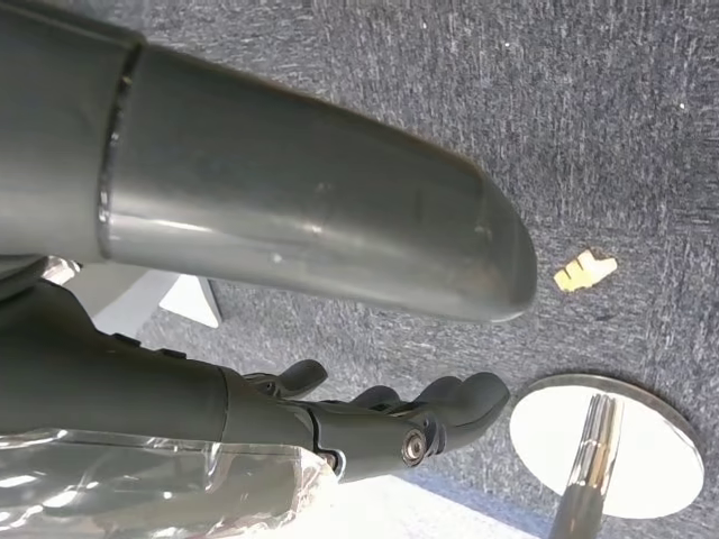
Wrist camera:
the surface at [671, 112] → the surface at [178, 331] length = 119cm
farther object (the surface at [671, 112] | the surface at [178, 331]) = the surface at [178, 331]
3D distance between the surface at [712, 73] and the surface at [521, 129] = 19cm
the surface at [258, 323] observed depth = 108cm
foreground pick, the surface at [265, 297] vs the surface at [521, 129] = the surface at [521, 129]
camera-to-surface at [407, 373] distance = 91cm
